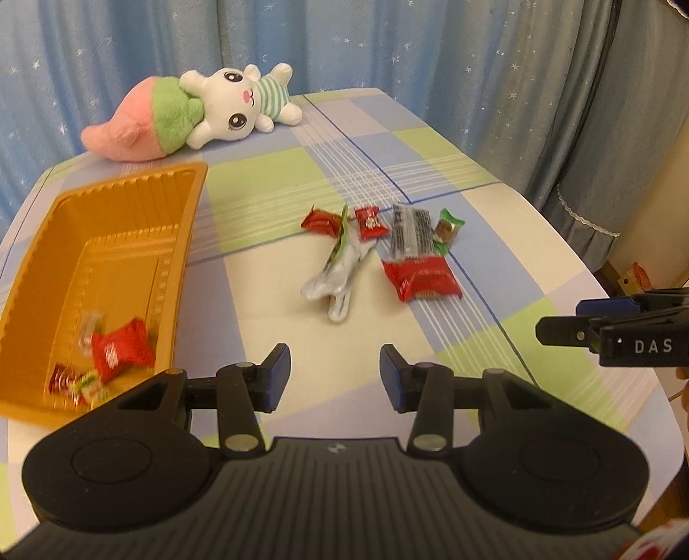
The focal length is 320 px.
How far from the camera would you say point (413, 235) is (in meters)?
0.30

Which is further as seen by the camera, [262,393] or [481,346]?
[481,346]

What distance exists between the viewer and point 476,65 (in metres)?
0.65

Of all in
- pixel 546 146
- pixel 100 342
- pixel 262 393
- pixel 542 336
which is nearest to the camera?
pixel 262 393

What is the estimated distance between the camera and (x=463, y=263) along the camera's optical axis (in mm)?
308

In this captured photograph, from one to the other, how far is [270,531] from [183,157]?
50.7cm

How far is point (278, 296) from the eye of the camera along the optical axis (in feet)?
0.93

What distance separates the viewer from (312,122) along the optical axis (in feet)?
1.64

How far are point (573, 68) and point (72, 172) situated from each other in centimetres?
147.7

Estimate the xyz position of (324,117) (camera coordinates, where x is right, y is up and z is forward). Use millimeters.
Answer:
(-20, 272, 513)

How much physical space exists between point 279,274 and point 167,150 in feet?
0.96

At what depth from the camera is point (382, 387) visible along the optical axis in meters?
0.23

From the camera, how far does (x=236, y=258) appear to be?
0.31 m

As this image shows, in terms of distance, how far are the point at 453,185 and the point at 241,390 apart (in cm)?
38.5

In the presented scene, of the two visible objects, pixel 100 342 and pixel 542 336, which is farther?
pixel 100 342

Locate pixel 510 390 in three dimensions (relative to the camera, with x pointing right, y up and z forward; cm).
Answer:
(5.1, -3.5, 8.0)

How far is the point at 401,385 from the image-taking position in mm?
97
